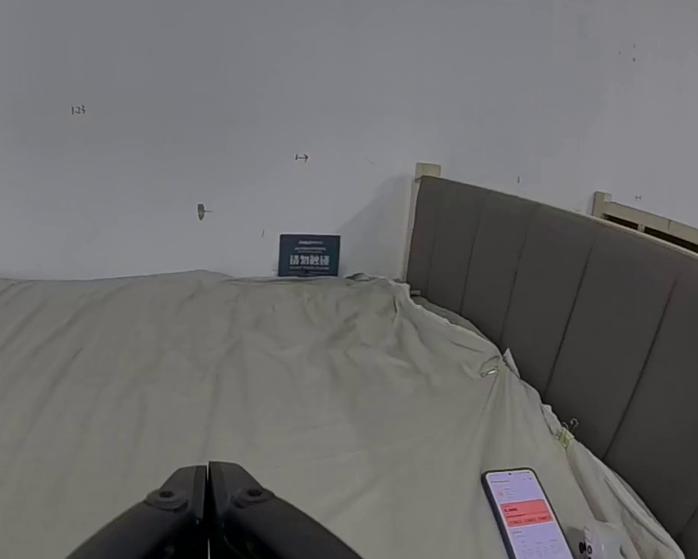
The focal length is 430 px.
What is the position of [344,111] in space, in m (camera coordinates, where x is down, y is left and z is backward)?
(-0.459, -0.007, -1.140)

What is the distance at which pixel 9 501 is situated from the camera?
314 millimetres

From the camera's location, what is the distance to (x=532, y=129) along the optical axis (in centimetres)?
134.4

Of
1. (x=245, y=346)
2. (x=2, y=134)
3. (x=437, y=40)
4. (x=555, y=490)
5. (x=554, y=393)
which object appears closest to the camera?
(x=555, y=490)

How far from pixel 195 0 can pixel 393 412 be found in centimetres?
106.6

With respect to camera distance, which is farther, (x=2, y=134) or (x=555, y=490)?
(x=2, y=134)

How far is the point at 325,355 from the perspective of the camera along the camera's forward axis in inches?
29.31

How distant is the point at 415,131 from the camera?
1222 mm

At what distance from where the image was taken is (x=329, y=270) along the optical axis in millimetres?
1264

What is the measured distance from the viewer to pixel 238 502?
0.080 m

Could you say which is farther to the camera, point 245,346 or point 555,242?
point 245,346

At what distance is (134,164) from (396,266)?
816mm

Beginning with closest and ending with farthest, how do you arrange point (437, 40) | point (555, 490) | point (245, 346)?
point (555, 490)
point (245, 346)
point (437, 40)

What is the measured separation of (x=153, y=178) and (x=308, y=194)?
1.400 feet

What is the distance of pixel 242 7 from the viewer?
0.969m

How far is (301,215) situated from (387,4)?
26.42 inches

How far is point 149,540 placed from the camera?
0.206 ft

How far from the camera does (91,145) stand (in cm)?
94.6

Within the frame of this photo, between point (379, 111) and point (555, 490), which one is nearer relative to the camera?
point (555, 490)

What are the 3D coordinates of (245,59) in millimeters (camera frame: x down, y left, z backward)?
(-581, 242, -1014)

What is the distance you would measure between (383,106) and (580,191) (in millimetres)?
846

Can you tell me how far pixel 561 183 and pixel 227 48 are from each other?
3.914ft

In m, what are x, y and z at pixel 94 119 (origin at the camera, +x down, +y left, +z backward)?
(-0.433, 0.639, -0.929)
